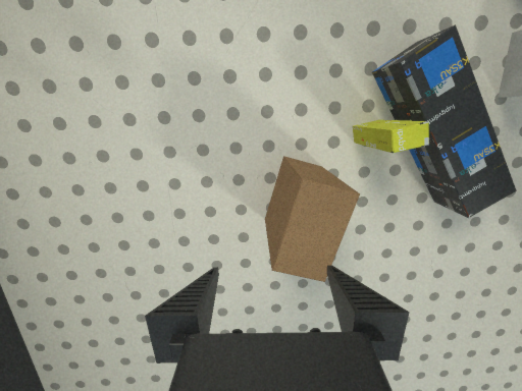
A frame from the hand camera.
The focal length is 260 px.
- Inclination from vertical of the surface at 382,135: 0 degrees
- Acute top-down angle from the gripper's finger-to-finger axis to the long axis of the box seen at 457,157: 58 degrees
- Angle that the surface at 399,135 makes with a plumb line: 90 degrees
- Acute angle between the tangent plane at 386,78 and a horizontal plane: 90 degrees
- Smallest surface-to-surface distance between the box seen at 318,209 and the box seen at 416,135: 4.2 cm
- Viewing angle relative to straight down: 17 degrees
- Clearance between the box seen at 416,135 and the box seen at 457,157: 1.4 cm
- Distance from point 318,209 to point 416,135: 9.8 cm
